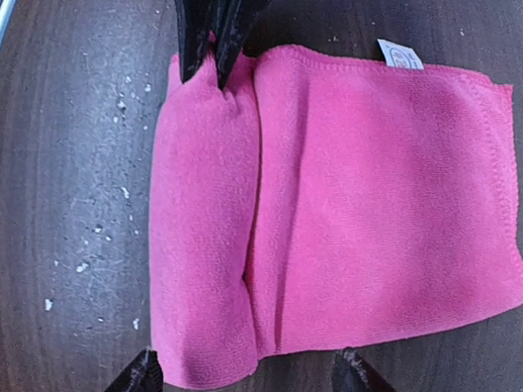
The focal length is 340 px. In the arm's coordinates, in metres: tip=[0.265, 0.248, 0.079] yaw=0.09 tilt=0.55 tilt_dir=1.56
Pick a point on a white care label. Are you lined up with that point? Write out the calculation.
White care label: at (402, 57)
Going straight down, the gripper lands at: (242, 337)
Offset right in the image: about 0.097 m
Offset up in the image: about 0.137 m
Image right, in the arm's axes = (cos(yaw), sin(yaw)) = (cos(0.09), sin(0.09)) = (0.996, 0.090)
Image up, in the arm's axes = (-sin(yaw), cos(yaw)) = (-0.090, 0.996)
Move = offset right * image right + offset up * image up = 0.097 * (0.996, 0.090) + 0.137 * (-0.090, 0.996) = (0.084, 0.145) m
Goal = tip + move = (0.265, 0.248) + (0.084, 0.145) = (0.349, 0.393) m
Distance to move = sqrt(0.084^2 + 0.145^2) = 0.168 m
Lined up (within 0.02 m)? 0.168 >= 0.02, so no
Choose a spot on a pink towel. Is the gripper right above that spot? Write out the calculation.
Pink towel: at (334, 201)
Going straight down, the gripper lands at: (242, 337)
Offset right in the image: about 0.045 m
Offset up in the image: about 0.054 m
Image right, in the arm's axes = (cos(yaw), sin(yaw)) = (cos(0.09), sin(0.09)) = (0.996, 0.090)
Image up, in the arm's axes = (-sin(yaw), cos(yaw)) = (-0.090, 0.996)
Move = offset right * image right + offset up * image up = 0.045 * (0.996, 0.090) + 0.054 * (-0.090, 0.996) = (0.040, 0.058) m
Goal = tip + move = (0.265, 0.248) + (0.040, 0.058) = (0.305, 0.306) m
Distance to move = sqrt(0.040^2 + 0.058^2) = 0.070 m
Lined up (within 0.02 m)? 0.070 >= 0.02, so no
